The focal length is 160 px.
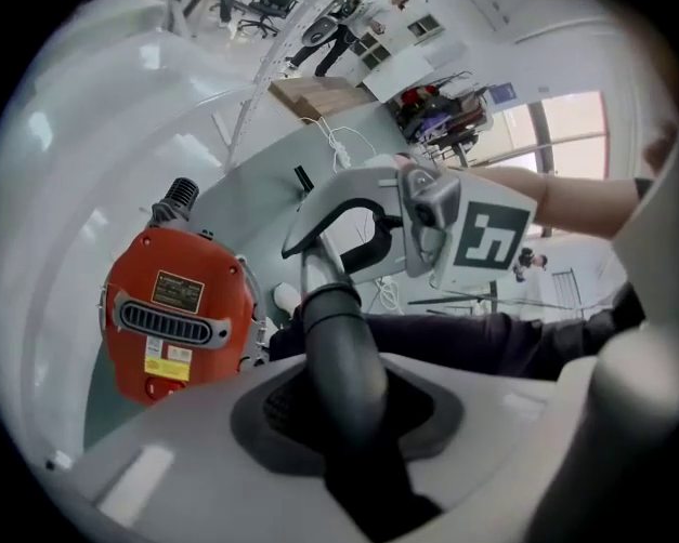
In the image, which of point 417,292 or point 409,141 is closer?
point 417,292

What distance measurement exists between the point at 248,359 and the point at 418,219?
35.6 cm

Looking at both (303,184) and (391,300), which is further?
(391,300)

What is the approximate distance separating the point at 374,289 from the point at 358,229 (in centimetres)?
41.6

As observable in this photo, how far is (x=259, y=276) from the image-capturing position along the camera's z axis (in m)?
0.625

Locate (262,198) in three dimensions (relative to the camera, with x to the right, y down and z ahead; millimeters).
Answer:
(-348, -331, 663)

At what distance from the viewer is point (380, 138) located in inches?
62.72

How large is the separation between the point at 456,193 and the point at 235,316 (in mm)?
271

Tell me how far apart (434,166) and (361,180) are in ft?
0.201

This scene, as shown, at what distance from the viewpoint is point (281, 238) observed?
27.69 inches

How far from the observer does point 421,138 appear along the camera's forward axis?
7.352ft

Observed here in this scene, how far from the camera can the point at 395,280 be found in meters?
1.282

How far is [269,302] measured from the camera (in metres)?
0.639

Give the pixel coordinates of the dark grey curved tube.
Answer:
(343, 366)

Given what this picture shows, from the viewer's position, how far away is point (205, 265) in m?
0.174

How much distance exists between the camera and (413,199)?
0.100 metres

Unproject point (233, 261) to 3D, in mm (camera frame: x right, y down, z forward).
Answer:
(-144, -14, 200)

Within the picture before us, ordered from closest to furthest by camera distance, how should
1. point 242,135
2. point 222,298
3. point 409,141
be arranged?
point 222,298 < point 242,135 < point 409,141
